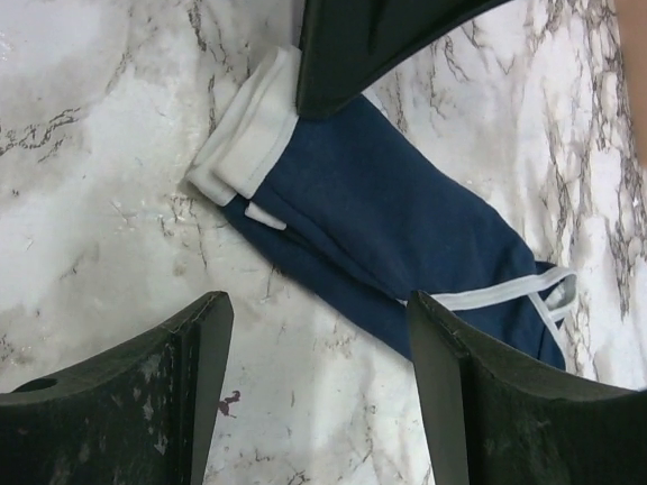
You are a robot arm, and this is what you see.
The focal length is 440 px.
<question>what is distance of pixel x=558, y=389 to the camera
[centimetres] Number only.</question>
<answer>6.4</answer>
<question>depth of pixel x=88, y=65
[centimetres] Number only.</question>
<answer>15.5</answer>
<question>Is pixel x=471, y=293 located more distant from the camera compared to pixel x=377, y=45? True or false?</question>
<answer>True</answer>
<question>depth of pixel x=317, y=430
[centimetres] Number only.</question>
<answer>18.6</answer>
